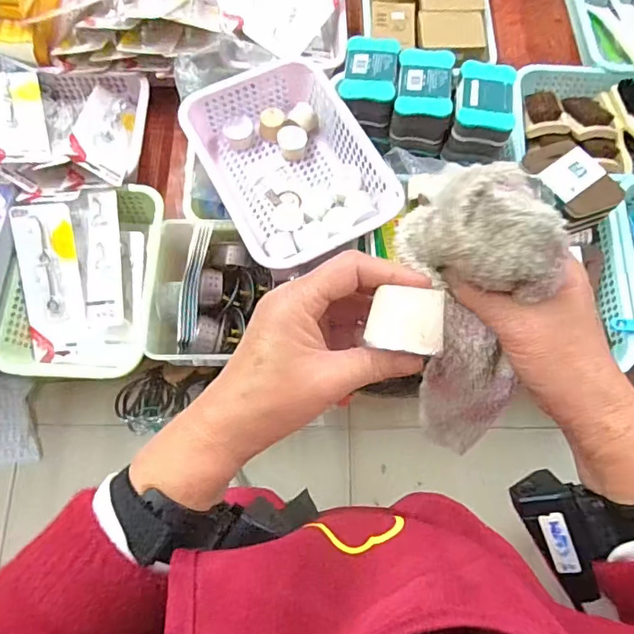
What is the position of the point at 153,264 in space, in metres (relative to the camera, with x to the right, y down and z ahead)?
(-0.253, -0.081, 0.789)

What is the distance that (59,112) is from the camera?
918 millimetres

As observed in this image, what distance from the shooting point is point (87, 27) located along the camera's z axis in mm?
827

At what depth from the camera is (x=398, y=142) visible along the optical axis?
778 millimetres

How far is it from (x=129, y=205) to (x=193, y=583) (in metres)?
0.733

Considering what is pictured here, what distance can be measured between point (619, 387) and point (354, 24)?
1015 mm

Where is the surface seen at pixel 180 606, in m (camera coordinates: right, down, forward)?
(-0.053, 0.112, 0.198)

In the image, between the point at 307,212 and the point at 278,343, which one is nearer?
the point at 278,343

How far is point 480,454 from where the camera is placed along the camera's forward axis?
1.161 metres

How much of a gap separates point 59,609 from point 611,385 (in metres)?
0.299

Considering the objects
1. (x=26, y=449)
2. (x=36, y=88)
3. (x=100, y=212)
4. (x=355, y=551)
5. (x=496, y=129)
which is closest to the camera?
(x=355, y=551)

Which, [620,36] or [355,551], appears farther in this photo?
[620,36]

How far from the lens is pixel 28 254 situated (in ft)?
2.507

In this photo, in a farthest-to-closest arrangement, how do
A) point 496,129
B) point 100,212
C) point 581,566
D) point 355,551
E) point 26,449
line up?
point 26,449 → point 100,212 → point 496,129 → point 581,566 → point 355,551

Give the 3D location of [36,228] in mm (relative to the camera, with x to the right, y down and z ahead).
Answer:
(-415, -130, 754)

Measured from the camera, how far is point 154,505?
259 mm

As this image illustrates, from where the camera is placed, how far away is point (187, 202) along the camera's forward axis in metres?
0.810

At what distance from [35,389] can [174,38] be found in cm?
88.8

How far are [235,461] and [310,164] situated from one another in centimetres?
61.1

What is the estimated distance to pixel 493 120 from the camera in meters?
0.717

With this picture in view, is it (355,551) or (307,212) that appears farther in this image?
(307,212)

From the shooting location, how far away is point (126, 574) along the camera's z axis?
0.801 feet

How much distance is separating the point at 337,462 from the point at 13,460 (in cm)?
78.7
